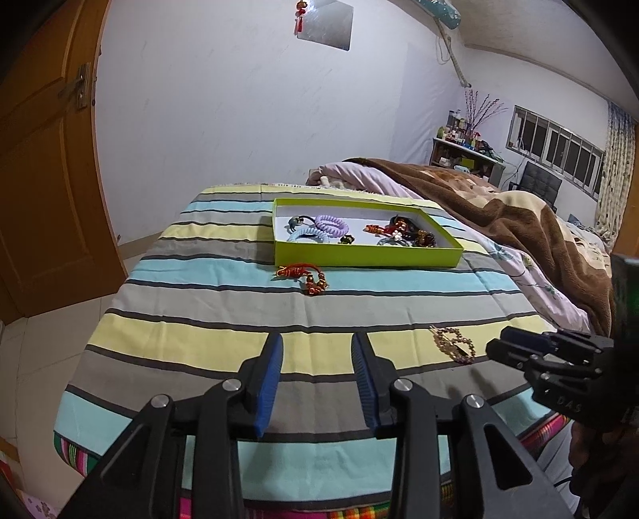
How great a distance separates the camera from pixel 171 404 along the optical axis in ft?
0.208

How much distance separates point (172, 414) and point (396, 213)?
454 mm

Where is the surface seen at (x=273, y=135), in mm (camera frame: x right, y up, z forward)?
(-241, 795, 1230)

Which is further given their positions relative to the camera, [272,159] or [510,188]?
[510,188]

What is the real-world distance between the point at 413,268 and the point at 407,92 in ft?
6.681

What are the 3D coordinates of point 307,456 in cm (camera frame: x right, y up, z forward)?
(-0.5, -12.0, 12.9)

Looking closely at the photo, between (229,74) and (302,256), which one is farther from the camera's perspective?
(229,74)

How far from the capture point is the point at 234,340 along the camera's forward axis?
0.202 m

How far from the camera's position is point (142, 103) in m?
0.722

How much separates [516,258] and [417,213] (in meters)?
0.342

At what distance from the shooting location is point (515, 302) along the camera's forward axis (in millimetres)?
281

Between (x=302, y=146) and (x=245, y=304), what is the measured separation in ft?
4.601

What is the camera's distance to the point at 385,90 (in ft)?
4.666

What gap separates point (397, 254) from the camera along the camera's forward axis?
1.002ft

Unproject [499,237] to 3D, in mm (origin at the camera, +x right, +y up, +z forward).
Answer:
(545, 109, 573)

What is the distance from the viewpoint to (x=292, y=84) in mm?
1084

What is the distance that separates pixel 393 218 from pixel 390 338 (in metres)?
0.253

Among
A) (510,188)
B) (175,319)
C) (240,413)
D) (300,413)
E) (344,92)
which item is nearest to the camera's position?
(240,413)

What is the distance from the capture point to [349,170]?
774 mm

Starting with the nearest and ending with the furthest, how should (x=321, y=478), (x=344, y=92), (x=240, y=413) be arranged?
(x=240, y=413) < (x=321, y=478) < (x=344, y=92)

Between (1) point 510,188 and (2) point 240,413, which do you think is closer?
(2) point 240,413

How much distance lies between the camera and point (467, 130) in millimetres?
1983

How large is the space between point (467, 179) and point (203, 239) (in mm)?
1494
